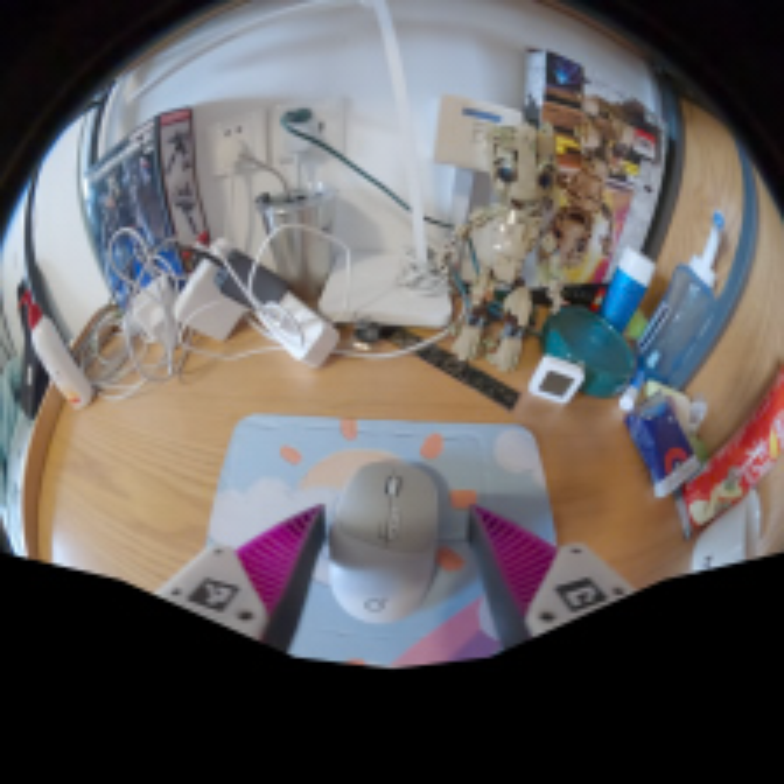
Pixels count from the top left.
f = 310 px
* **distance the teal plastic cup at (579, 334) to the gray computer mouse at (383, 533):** 30 centimeters
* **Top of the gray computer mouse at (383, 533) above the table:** 6 centimeters
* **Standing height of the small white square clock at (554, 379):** 5 centimeters
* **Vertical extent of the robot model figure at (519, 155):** 22 centimeters
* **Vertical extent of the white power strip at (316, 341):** 5 centimeters
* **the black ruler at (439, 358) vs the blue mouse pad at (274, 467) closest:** The blue mouse pad
